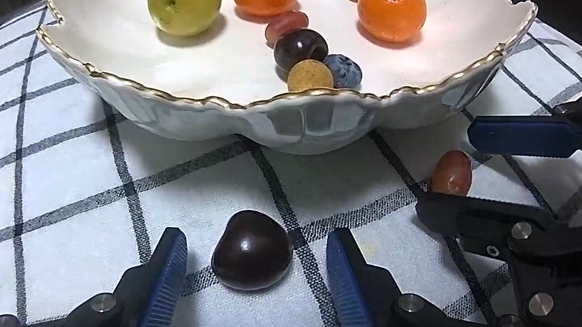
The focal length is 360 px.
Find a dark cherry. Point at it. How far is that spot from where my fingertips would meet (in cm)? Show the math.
Where the fingertips would meet: pixel (256, 238), depth: about 13.1 cm
Dark cherry: pixel (251, 259), depth: about 11.4 cm
Forward = object depth - fingertip depth = 11.4 - 13.1 = -1.7 cm
Right of the fingertips: about -0.1 cm
Down from the fingertips: about 0.3 cm
Distance = sqrt(forward^2 + right^2 + down^2) = sqrt((-1.7)^2 + (-0.1)^2 + 0.3^2) = 1.7 cm
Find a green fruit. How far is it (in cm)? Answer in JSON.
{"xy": [184, 0], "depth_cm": 19.7}
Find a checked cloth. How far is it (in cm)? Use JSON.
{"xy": [29, 215], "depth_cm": 14.7}
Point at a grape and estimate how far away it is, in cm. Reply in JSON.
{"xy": [451, 173], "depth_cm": 13.4}
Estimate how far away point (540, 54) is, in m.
0.200
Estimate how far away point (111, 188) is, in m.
0.158
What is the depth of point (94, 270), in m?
0.131
